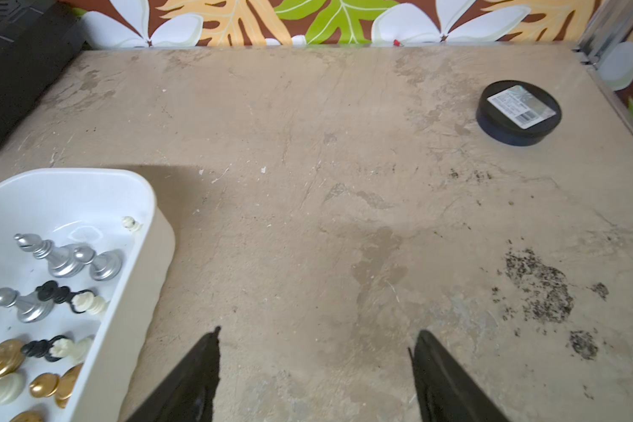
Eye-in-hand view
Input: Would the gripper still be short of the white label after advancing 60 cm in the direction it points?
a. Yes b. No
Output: b. No
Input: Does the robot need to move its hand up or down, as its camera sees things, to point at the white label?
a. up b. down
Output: a. up
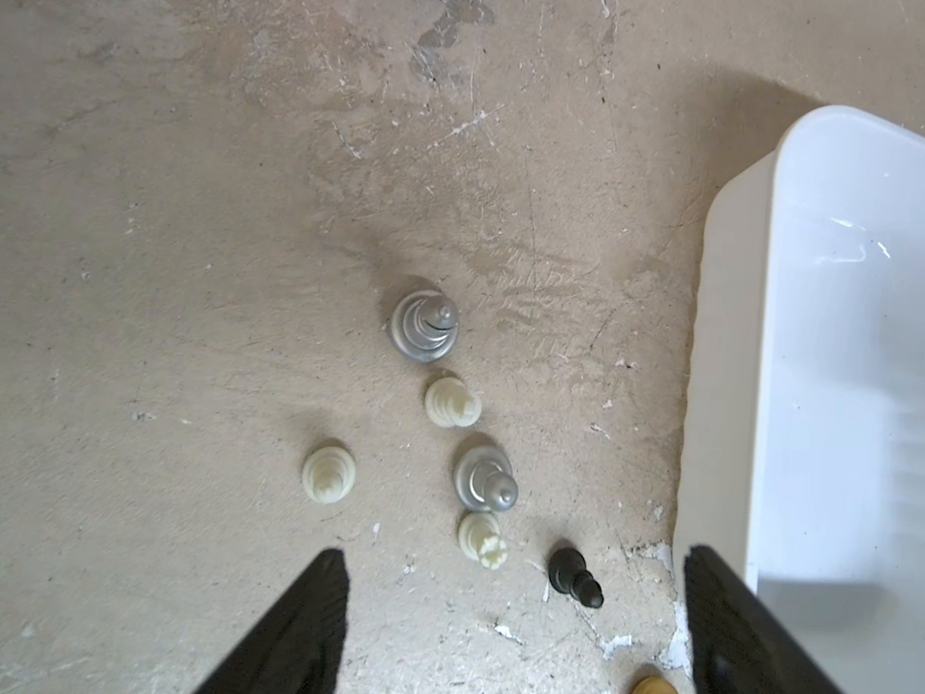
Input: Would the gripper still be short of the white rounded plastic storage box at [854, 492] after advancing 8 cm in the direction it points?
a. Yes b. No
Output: a. Yes
